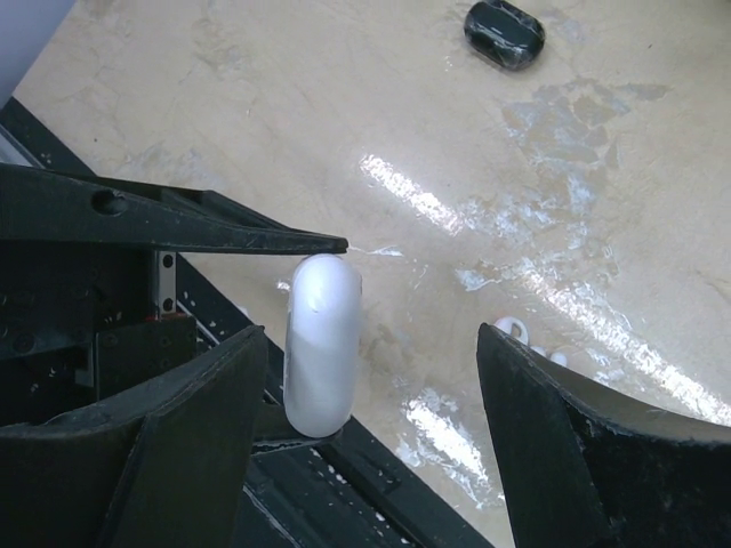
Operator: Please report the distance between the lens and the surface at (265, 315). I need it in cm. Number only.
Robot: 38.5
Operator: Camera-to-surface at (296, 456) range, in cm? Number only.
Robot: 35.6
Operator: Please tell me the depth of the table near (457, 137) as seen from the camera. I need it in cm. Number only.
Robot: 36.1
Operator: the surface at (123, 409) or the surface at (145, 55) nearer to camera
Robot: surface at (123, 409)
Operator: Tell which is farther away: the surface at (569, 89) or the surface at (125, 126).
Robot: surface at (125, 126)
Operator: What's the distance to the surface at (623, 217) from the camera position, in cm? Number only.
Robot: 31.9
